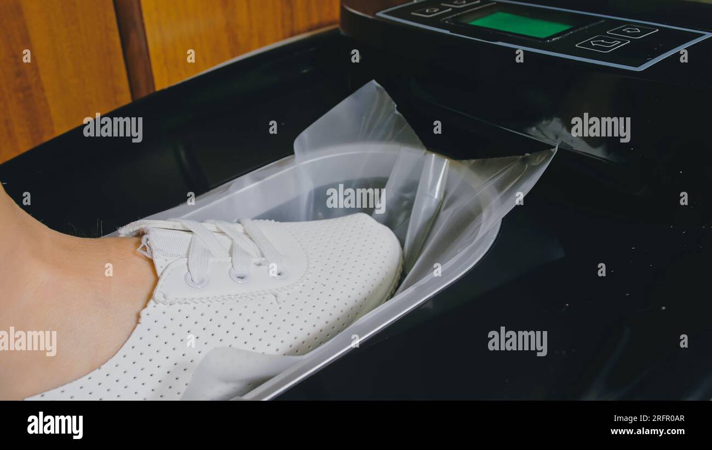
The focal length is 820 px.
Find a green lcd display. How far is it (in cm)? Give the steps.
Pixel: (520, 25)
Opposite edges: (467, 22), (571, 27)
Span in the image = sqrt((571 - 467)**2 + (27 - 22)**2) = 104 px
Actual span ~ 6.3 cm
Depth = focal length * actual span / span in the image = 820 * 6.3 / 104 = 49.7 cm
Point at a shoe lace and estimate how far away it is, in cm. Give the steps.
Pixel: (239, 250)
Opposite edges: (189, 245), (281, 257)
Span in the image = sqrt((281 - 189)**2 + (257 - 245)**2) = 93 px
Actual span ~ 5.1 cm
Depth = focal length * actual span / span in the image = 820 * 5.1 / 93 = 45.0 cm
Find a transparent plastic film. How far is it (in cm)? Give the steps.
Pixel: (378, 189)
Opposite edges: (184, 394), (555, 149)
Span in the image = sqrt((555 - 184)**2 + (394 - 149)**2) = 445 px
Actual span ~ 28.1 cm
Depth = focal length * actual span / span in the image = 820 * 28.1 / 445 = 51.8 cm
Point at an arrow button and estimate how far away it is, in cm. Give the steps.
Pixel: (602, 43)
Opposite edges: (576, 45), (629, 41)
Span in the image = sqrt((629 - 576)**2 + (45 - 41)**2) = 53 px
Actual span ~ 3.0 cm
Depth = focal length * actual span / span in the image = 820 * 3.0 / 53 = 46.4 cm
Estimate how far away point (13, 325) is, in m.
0.392
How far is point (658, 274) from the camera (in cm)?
40.1
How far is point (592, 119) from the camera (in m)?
0.426
